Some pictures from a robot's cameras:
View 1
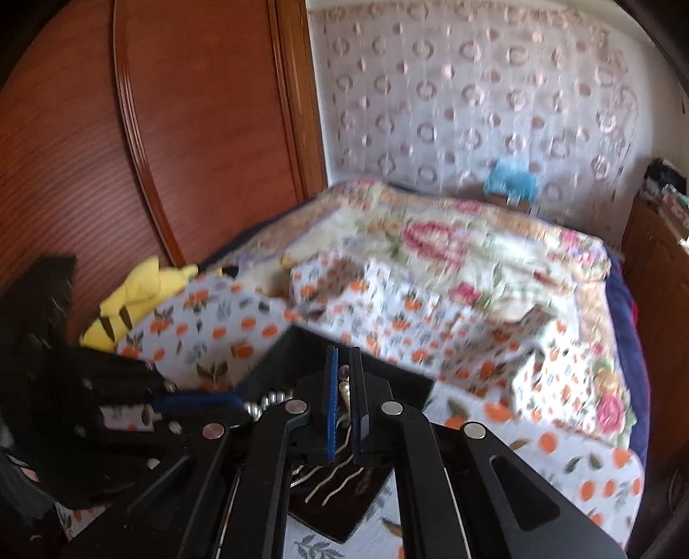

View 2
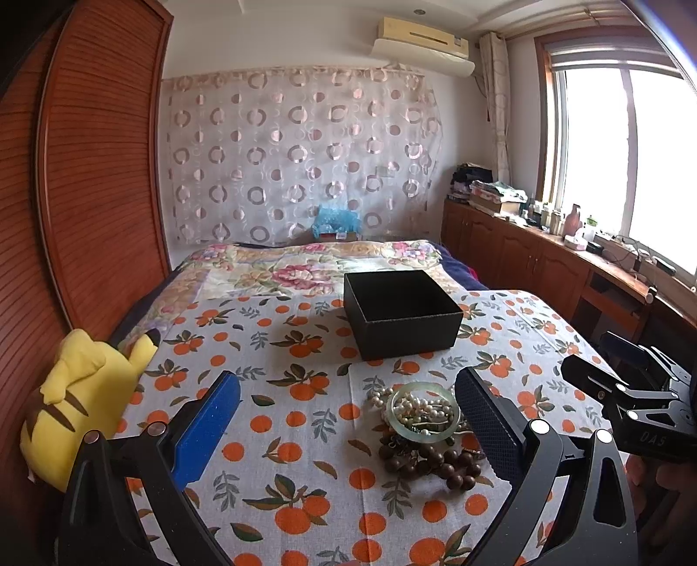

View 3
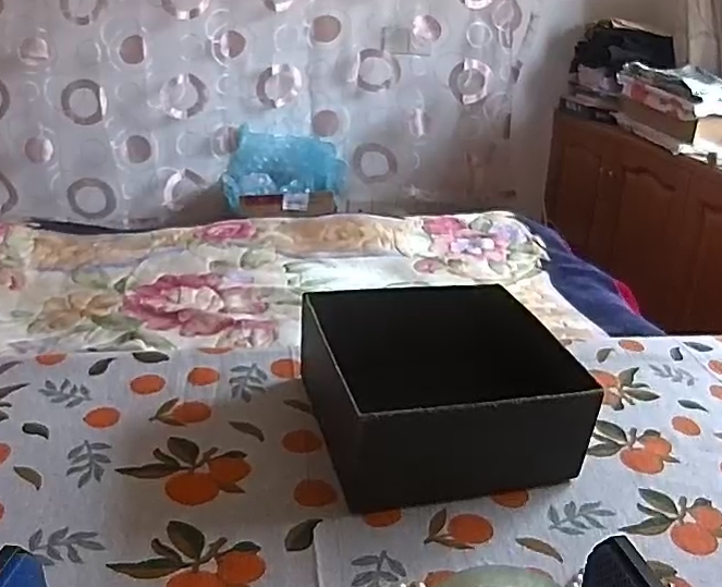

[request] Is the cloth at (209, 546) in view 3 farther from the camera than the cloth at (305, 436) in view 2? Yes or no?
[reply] Yes.
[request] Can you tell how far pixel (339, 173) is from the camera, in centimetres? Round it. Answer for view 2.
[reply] 198 cm.
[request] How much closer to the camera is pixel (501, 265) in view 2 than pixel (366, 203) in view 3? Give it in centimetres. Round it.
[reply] 66 cm.
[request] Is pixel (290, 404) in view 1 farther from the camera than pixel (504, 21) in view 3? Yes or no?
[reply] No.
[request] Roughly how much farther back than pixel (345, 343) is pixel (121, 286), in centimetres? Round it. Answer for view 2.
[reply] 40 cm.
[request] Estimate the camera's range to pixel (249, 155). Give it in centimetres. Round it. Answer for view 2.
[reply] 175 cm.
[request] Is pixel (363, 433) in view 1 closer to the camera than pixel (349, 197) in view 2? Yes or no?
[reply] Yes.
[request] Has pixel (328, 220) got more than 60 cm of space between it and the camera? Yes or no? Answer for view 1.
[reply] Yes.
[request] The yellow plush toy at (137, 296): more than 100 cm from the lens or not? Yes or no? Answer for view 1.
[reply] No.
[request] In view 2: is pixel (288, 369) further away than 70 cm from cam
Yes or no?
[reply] No.
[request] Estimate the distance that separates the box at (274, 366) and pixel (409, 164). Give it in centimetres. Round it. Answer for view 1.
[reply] 193 cm.
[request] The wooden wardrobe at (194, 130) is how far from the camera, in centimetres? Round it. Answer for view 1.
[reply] 69 cm.
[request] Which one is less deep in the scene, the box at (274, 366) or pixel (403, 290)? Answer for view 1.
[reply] The box at (274, 366).
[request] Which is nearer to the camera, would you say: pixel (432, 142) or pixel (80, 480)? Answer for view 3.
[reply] Pixel (80, 480).
